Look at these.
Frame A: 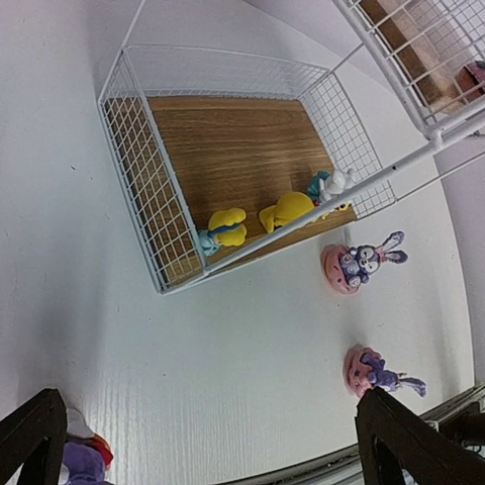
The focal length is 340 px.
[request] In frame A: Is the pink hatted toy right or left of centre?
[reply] right
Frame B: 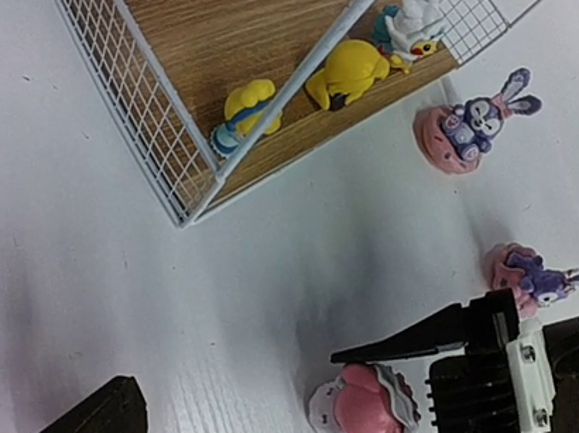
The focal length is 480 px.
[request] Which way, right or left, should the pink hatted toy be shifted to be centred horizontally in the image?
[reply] left
